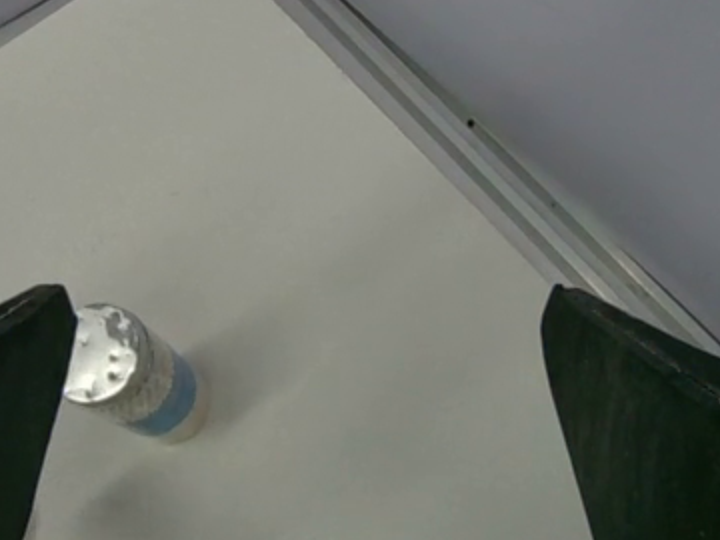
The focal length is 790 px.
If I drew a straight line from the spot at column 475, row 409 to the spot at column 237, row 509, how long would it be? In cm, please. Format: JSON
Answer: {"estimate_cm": 17.5}
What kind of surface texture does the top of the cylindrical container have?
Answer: Shiny, with small bumps or dents.
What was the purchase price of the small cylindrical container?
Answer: The photo does not show what the container cost, so its price cannot be determined.
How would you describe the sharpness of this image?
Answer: Somewhat soft and blurry.
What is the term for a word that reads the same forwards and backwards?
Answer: A palindrome.
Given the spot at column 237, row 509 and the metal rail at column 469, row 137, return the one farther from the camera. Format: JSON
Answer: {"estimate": "metal rail at column 469, row 137"}
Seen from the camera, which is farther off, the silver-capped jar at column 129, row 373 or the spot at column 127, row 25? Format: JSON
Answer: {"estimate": "spot at column 127, row 25"}
